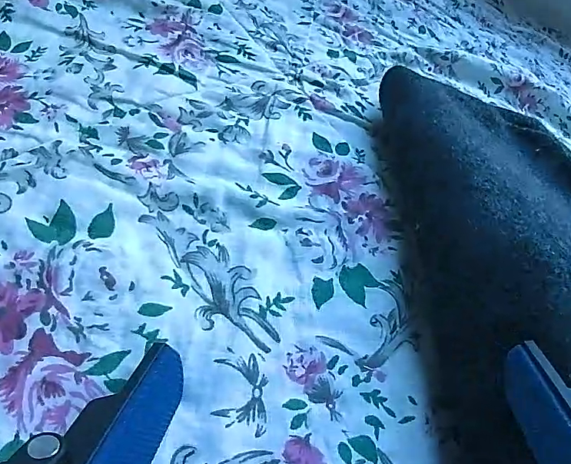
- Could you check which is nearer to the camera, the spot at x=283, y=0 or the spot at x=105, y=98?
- the spot at x=105, y=98
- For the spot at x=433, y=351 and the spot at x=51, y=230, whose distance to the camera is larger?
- the spot at x=433, y=351
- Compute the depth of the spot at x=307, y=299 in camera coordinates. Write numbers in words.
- fifteen centimetres
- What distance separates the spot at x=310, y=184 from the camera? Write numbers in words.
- eighteen centimetres
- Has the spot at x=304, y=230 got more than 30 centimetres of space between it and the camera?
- no
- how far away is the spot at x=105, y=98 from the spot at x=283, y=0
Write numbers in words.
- sixteen centimetres
